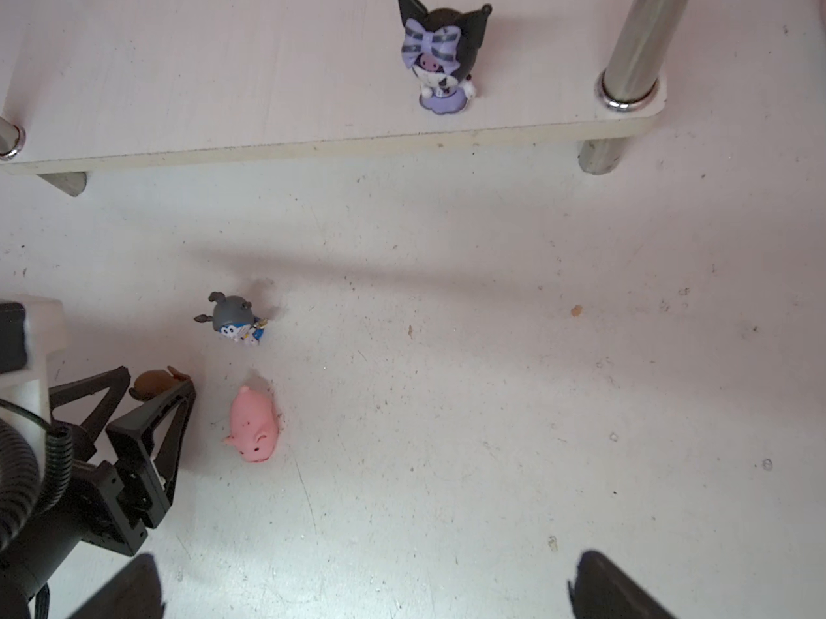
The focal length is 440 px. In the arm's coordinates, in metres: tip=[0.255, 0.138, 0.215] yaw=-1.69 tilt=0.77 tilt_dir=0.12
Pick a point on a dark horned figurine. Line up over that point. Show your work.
Dark horned figurine: pixel (441, 50)
Spot straight below the gripper: (438, 501)
Gap right in the image ≈ 0.019 m
Gap up in the image ≈ 0.213 m
Image right, in the arm's axes = (cos(yaw), sin(yaw)) = (cos(-1.69), sin(-1.69)) = (-0.119, -0.993)
Image up, in the arm's axes = (-sin(yaw), cos(yaw)) = (0.993, -0.119)
Move = gap right * image right + gap up * image up = 0.019 * (-0.119, -0.993) + 0.213 * (0.993, -0.119) = (0.209, -0.044) m
Goal = tip + move = (0.255, 0.138) + (0.209, -0.044) = (0.464, 0.094) m
Distance to move = sqrt(0.209^2 + (-0.044)^2) = 0.214 m
Lined up before moving (within 0.02 m)? 0.214 >= 0.02, so no
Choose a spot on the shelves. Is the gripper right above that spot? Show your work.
Shelves: pixel (233, 39)
Spot straight below the gripper: (438, 501)
Gap right in the image ≈ -0.137 m
Gap up in the image ≈ 0.312 m
Image right, in the arm's axes = (cos(yaw), sin(yaw)) = (cos(-1.69), sin(-1.69)) = (-0.119, -0.993)
Image up, in the arm's axes = (-sin(yaw), cos(yaw)) = (0.993, -0.119)
Move = gap right * image right + gap up * image up = -0.137 * (-0.119, -0.993) + 0.312 * (0.993, -0.119) = (0.326, 0.099) m
Goal = tip + move = (0.255, 0.138) + (0.326, 0.099) = (0.581, 0.237) m
Distance to move = sqrt(0.326^2 + 0.099^2) = 0.341 m
Lined up (within 0.02 m)? 0.341 >= 0.02, so no
